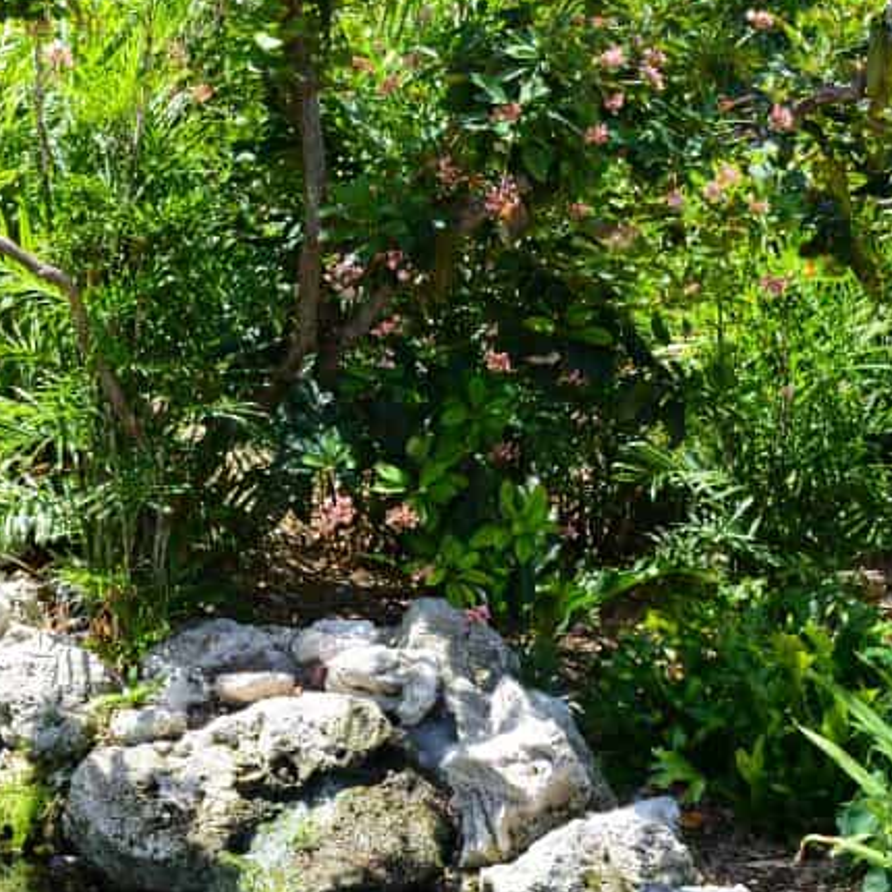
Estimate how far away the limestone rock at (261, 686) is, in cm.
673.4
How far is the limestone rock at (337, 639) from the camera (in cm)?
687.9
